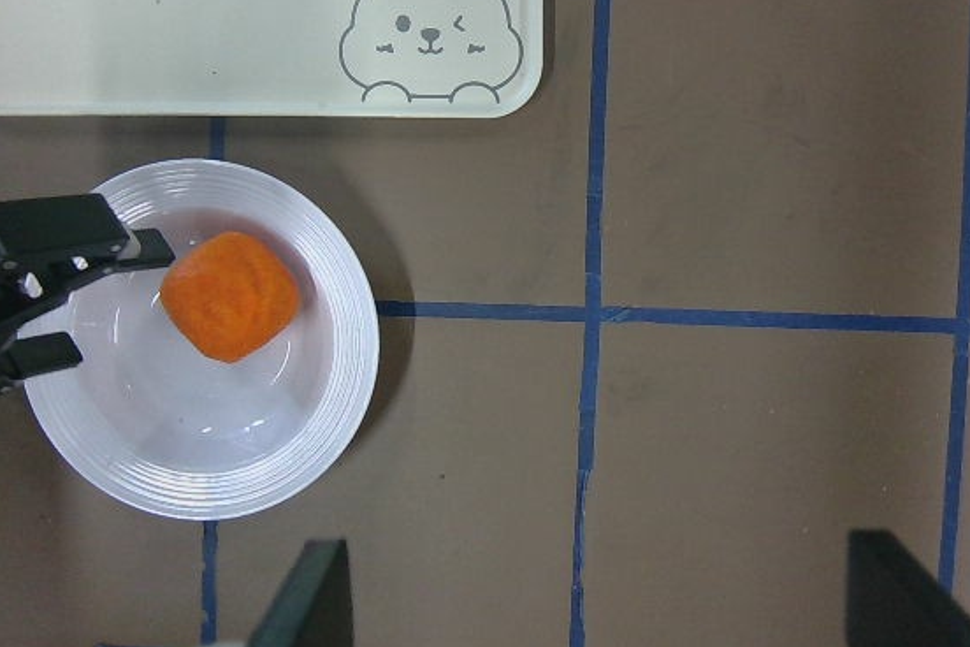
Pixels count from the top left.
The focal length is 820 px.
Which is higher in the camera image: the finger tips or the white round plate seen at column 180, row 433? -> the white round plate seen at column 180, row 433
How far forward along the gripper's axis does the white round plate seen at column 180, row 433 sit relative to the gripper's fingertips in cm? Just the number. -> 35.2
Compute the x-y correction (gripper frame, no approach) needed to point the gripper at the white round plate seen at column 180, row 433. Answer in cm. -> 23.8 left / 9.3 down
